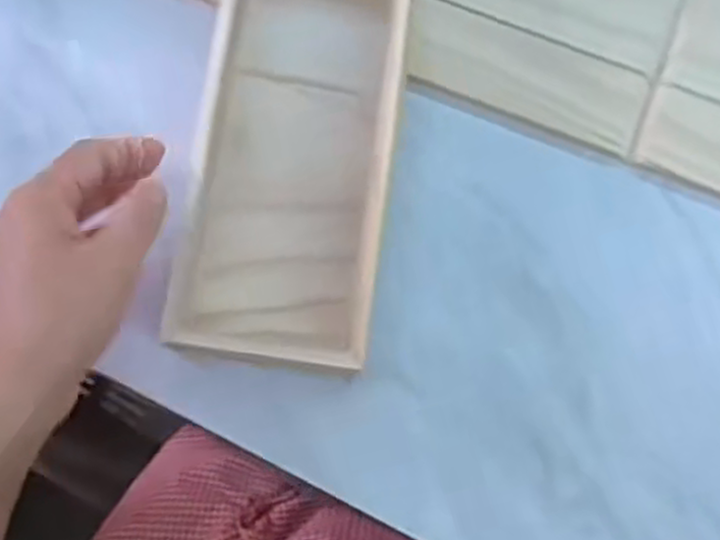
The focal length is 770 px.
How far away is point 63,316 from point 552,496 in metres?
0.27

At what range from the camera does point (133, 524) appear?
0.46 meters

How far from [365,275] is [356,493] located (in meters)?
0.12

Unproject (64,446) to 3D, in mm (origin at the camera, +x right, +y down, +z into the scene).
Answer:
(-411, 244, 1052)

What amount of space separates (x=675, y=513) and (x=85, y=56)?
16.96 inches

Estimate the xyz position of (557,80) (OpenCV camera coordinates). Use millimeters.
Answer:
(123, -119, 491)

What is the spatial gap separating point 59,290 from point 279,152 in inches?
6.79

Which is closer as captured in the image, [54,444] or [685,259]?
[685,259]

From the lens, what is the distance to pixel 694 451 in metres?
0.44

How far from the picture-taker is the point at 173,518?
45.5 centimetres

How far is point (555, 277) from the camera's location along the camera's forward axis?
0.46m

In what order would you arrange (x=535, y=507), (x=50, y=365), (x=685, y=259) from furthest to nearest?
(x=685, y=259) > (x=535, y=507) > (x=50, y=365)

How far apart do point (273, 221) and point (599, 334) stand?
19.7cm

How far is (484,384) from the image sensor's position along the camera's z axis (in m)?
0.44

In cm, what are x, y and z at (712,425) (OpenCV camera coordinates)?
(19.4, 8.6, 44.7)

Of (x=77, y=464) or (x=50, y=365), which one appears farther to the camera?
(x=77, y=464)

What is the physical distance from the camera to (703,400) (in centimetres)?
45.0

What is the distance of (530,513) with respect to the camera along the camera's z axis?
426 mm

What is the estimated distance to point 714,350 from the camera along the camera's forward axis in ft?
1.51

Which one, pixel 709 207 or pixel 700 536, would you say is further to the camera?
pixel 709 207

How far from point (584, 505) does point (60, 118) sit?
37.6 centimetres

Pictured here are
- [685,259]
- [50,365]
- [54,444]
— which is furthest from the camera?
[54,444]

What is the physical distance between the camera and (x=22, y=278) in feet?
1.01
